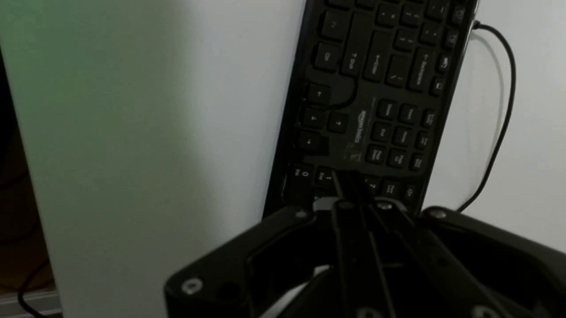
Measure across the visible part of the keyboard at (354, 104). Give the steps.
Physical span: about 13.6 cm
Edge pixels: (288, 91), (444, 123)
Span in pixels = sqrt((444 - 288)^2 + (123 - 91)^2) = 159 px
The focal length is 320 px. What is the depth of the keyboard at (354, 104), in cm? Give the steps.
Depth = focal length * physical span / span in pixels = 320 * 13.6 / 159 = 27.4 cm
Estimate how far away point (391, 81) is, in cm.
26.1
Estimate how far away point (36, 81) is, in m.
0.234
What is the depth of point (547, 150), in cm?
32.2
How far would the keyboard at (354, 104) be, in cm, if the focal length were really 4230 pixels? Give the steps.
Depth = focal length * physical span / span in pixels = 4230 * 13.6 / 159 = 361.8 cm
